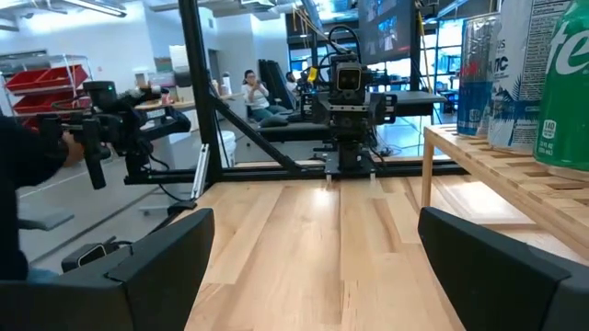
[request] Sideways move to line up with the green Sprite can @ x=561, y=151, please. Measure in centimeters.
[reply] 18.2cm to the right.
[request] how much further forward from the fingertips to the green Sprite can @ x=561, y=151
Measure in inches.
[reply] Around 4.2in.
